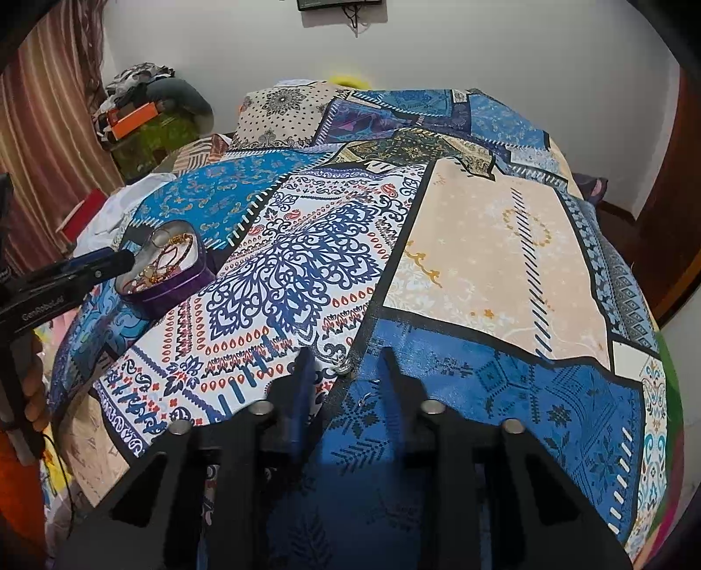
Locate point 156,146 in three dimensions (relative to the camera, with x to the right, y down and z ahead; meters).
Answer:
(-1.035, -0.806, 1.094)

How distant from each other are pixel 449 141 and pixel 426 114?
257 millimetres

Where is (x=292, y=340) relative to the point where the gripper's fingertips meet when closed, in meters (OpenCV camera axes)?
(-0.026, -0.011, 0.004)

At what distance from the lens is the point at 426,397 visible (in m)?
0.082

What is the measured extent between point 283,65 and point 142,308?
1.483 meters

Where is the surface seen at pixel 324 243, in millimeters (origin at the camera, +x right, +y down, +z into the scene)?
(-11, -30, 170)

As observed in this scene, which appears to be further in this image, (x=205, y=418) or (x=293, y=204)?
(x=293, y=204)

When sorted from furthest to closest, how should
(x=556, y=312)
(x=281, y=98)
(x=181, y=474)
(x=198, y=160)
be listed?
1. (x=198, y=160)
2. (x=281, y=98)
3. (x=556, y=312)
4. (x=181, y=474)

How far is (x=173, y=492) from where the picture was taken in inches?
1.59

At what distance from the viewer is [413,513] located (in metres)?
0.063

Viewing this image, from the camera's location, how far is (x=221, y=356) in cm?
13.1

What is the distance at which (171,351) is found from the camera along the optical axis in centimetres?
13.4

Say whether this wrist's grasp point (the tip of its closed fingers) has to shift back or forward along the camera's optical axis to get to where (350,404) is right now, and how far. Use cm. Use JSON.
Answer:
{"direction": "back", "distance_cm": 2.2}

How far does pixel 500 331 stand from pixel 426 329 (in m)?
0.043

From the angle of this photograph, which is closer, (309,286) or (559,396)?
(559,396)

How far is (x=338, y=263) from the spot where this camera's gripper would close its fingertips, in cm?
6.0

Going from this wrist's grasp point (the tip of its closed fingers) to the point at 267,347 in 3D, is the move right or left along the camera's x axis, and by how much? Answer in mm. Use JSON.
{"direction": "left", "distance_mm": 39}

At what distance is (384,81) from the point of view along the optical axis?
1.053 metres

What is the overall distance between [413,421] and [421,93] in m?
0.814

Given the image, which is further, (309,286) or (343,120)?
(343,120)

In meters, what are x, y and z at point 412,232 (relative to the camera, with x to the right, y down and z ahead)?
(0.048, -0.039, 0.177)

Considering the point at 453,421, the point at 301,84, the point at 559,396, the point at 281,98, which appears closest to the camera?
the point at 453,421

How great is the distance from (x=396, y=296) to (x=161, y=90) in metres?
1.697

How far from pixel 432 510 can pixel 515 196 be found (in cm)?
29.7

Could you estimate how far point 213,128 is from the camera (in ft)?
4.594

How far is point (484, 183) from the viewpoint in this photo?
247 mm

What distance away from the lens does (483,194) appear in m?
0.230
